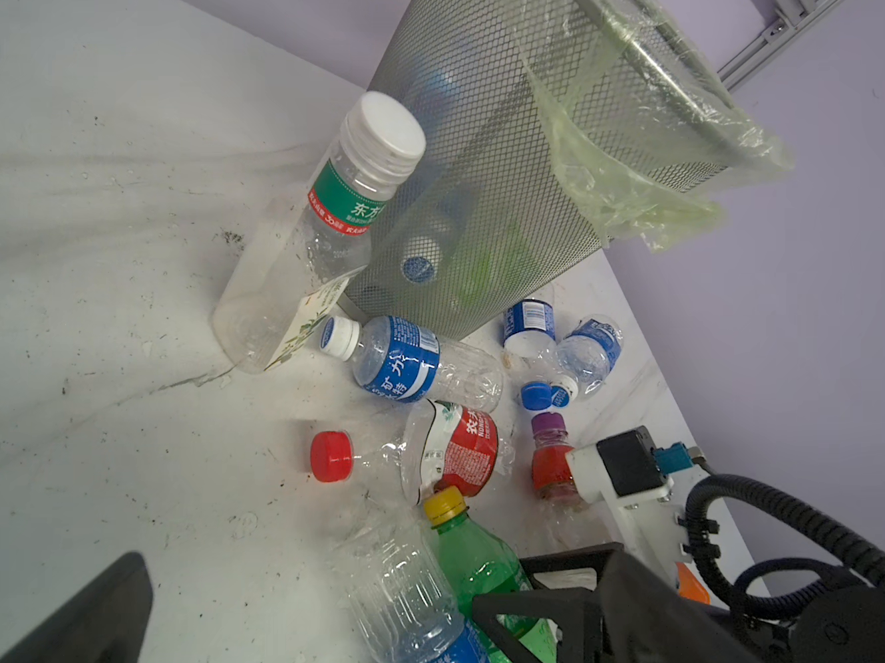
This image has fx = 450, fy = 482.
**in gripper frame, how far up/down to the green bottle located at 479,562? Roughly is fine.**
down 19 cm

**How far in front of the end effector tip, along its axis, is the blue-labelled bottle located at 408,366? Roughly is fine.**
24 cm

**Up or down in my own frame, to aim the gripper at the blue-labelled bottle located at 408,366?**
down

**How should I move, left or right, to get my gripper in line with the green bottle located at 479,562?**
right

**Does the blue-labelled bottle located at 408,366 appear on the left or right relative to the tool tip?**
right

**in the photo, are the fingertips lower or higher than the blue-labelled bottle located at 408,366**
lower

